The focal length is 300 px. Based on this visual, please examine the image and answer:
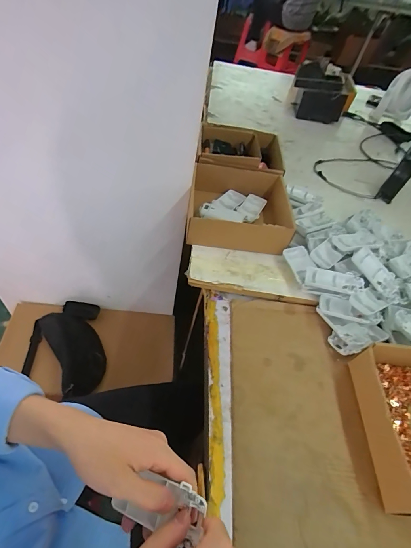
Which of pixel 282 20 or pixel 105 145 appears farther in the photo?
pixel 282 20

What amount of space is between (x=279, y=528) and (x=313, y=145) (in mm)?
940

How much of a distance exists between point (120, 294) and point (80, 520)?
1.857ft

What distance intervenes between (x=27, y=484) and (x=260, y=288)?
463mm

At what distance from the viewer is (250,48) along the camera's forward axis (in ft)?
7.78

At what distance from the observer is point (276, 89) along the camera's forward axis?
109.2cm

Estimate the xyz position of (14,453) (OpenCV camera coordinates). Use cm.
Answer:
(-26.1, 24.5, 36.7)

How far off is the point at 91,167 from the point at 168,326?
1.727 ft

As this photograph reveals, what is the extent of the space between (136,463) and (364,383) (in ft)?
1.13

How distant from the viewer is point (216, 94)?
41.73 inches

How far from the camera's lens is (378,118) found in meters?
1.19

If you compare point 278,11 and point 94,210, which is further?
point 278,11

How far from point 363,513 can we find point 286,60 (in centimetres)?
281.0

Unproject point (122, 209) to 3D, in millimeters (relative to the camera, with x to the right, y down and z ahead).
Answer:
(-188, -139, 664)

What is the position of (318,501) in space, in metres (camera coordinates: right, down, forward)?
(0.140, 0.288, 0.366)

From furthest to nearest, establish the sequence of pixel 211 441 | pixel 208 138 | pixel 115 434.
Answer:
pixel 208 138, pixel 211 441, pixel 115 434

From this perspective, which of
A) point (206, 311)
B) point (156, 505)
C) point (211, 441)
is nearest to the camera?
point (156, 505)

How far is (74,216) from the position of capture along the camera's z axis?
2.225 feet

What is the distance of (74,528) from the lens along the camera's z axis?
377 millimetres

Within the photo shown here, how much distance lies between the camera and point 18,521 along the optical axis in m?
0.32

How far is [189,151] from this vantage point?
0.55 meters

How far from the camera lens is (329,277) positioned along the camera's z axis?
565 millimetres

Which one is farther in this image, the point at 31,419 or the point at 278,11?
the point at 278,11
